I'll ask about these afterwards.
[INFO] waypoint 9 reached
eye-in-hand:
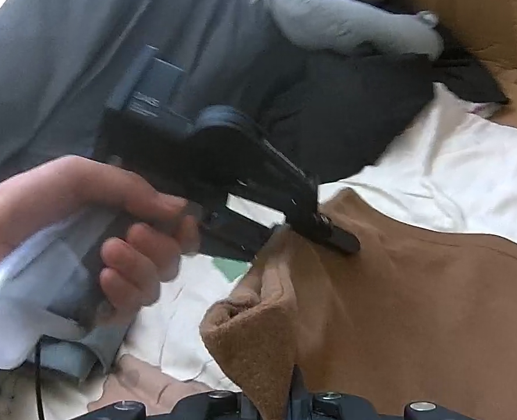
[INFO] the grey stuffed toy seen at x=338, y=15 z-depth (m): 0.529
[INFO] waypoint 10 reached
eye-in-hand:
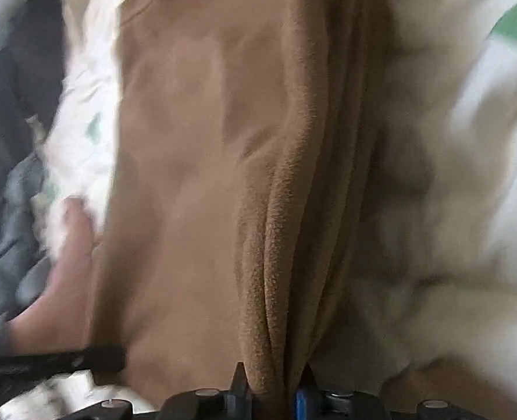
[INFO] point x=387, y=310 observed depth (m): 0.168
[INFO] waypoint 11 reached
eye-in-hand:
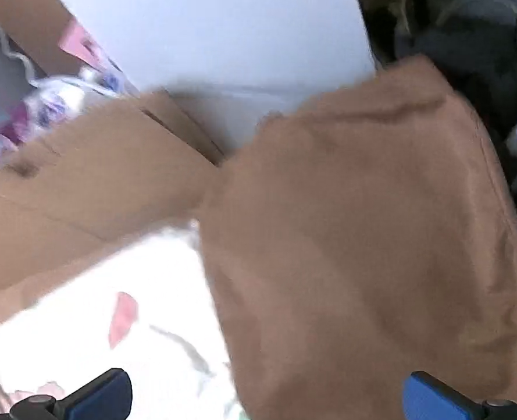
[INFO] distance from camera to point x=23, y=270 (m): 0.614
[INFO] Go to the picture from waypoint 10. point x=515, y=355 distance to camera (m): 0.127
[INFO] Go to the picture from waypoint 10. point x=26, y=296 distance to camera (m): 0.683
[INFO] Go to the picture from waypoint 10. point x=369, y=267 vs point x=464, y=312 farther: point x=369, y=267
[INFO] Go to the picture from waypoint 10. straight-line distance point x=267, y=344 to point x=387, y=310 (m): 0.073
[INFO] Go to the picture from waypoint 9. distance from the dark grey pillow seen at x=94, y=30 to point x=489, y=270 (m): 0.553
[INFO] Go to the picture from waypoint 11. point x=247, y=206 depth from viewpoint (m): 0.389
